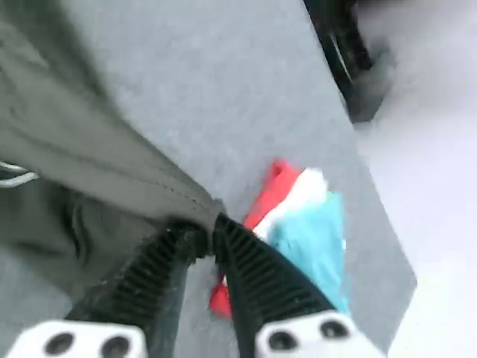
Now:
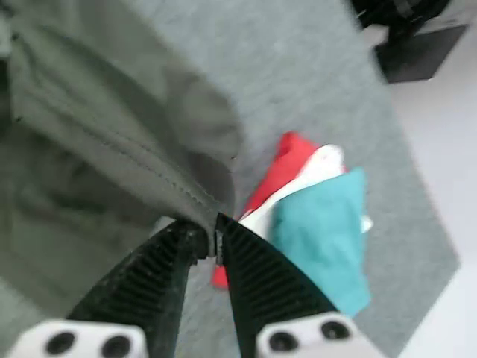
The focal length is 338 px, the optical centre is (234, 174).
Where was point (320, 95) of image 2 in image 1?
[300, 129]
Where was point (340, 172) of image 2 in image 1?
[323, 195]
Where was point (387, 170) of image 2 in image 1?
[356, 199]
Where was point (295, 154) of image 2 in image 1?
[285, 178]
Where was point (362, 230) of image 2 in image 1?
[342, 253]
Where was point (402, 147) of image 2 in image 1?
[368, 179]
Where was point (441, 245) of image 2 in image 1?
[405, 270]
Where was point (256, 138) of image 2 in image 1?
[248, 165]
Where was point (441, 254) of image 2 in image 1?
[406, 279]
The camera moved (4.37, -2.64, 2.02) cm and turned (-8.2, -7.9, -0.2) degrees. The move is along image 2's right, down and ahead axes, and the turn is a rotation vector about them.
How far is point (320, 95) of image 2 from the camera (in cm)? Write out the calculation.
Match in image 1: (300, 129)
Lens distortion: small
Without the rotation = (300, 129) rotated by (8.2, 7.9, 0.2) degrees = (353, 76)
Disparity in x = 353 - 320 = 33 px
Pixels from centre = 353 - 234 = 119 px
Depth = (focal length · move right - pixels from centre · move ahead) / disparity = (338 · 4.37 - 119 · 2.02) / 33 = (1477.06 - 240.38) / 33 = 1236.68 / 33 = 37.5 cm
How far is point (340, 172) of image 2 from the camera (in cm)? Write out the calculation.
Match in image 1: (323, 195)
Lens distortion: small
Without the rotation = (323, 195) rotated by (8.2, 7.9, 0.2) degrees = (375, 147)
Disparity in x = 375 - 340 = 35 px
Pixels from centre = 375 - 234 = 141 px
Depth = (focal length · move right - pixels from centre · move ahead) / disparity = (338 · 4.37 - 141 · 2.02) / 35 = (1477.06 - 284.82) / 35 = 1192.24 / 35 = 34.1 cm
